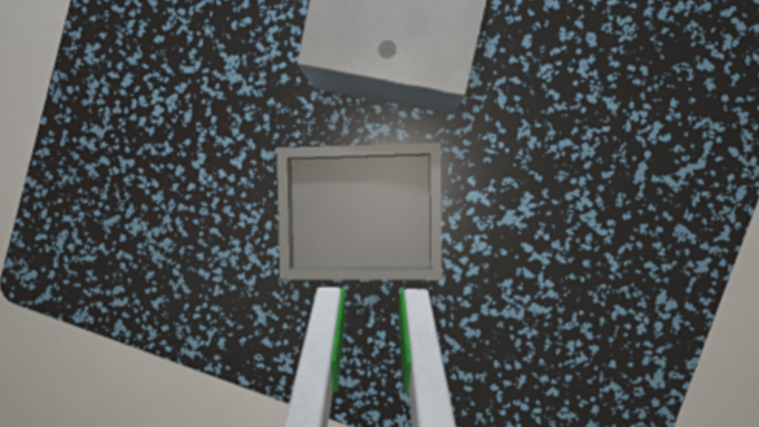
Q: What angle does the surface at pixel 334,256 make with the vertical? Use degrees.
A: Approx. 90°.
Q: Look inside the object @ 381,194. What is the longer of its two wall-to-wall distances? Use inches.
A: Approx. 3.1 inches.
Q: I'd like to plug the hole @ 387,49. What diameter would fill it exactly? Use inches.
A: Approx. 0.3 inches.
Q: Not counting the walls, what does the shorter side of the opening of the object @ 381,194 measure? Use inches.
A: Approx. 2.4 inches.
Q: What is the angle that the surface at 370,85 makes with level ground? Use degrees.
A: Approx. 90°.
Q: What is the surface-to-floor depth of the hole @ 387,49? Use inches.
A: Approx. 0.3 inches.
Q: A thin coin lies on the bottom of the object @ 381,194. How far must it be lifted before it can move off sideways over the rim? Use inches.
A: Approx. 0.3 inches.
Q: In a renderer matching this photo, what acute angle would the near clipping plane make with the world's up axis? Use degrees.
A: Approx. 86°.
